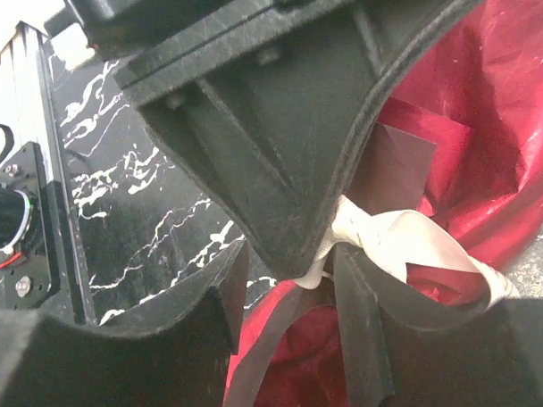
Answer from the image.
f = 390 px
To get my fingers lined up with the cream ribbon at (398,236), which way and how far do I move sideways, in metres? To be in line with the cream ribbon at (398,236), the fingertips should slide 0.043 m to the right.
